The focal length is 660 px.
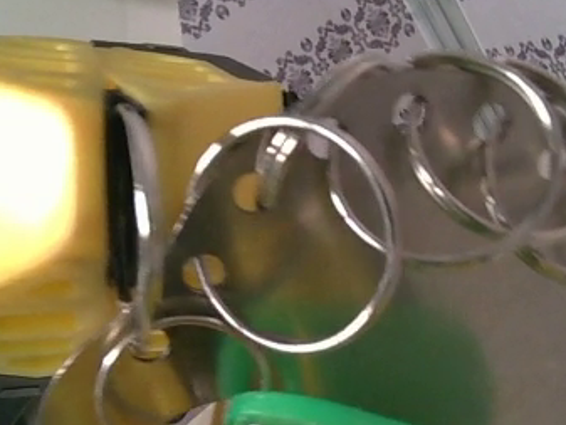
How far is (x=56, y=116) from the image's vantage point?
6.8 cm

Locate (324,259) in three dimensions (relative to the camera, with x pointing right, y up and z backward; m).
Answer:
(0.005, -0.006, -0.079)

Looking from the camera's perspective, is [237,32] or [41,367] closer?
[41,367]

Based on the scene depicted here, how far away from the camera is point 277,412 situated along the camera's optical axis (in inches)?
2.61

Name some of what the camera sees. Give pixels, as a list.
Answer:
- small ring [153, 395]

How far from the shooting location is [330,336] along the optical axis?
0.251 ft

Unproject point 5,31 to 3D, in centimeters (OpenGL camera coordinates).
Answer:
(-5.7, 3.7, -14.5)

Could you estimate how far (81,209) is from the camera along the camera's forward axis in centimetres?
6.7

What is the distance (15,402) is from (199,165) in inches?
6.98

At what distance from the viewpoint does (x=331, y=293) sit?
3.08 inches

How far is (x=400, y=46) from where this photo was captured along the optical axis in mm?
794

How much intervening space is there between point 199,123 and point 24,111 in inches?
0.70

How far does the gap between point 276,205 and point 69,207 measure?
0.90 inches

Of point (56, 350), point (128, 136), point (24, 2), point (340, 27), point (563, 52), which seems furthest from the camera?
point (340, 27)

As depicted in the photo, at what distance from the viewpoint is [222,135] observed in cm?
7.8

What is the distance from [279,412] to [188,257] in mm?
20

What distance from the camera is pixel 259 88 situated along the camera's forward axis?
91 mm

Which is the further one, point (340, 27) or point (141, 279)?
point (340, 27)
